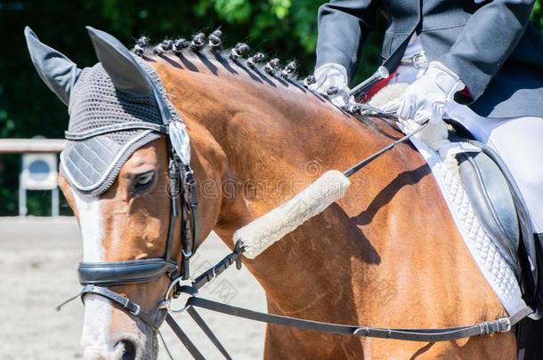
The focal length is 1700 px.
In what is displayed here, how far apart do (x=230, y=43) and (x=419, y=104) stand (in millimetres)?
15217

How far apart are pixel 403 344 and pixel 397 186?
0.56 meters

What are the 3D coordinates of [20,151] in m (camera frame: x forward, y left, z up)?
(16.75, 2.47, 0.28)

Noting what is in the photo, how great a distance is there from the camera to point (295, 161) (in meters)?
5.14

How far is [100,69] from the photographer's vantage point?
4648 millimetres

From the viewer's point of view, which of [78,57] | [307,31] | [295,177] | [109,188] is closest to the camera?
[109,188]

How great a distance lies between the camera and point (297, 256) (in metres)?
5.14

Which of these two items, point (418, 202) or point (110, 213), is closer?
point (110, 213)

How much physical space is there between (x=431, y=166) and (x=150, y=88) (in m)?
1.35

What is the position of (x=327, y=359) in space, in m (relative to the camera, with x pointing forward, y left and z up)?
(5.32, -0.17, -0.56)

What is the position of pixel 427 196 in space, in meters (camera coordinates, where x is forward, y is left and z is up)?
(5.41, -0.50, -0.05)

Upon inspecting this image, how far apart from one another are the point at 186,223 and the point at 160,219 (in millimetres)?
123

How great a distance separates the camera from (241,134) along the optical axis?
4.95m

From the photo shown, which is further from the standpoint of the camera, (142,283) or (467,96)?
(467,96)

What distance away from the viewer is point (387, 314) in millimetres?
5145

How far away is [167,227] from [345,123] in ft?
3.74

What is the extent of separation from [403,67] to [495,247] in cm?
120

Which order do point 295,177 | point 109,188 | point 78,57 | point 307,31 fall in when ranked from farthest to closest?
1. point 78,57
2. point 307,31
3. point 295,177
4. point 109,188

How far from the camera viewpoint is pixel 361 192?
210 inches

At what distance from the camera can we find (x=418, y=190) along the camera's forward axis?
542 cm

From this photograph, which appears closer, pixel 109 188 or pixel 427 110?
pixel 109 188

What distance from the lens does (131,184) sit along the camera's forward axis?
14.4ft

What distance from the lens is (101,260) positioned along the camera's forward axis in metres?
4.37
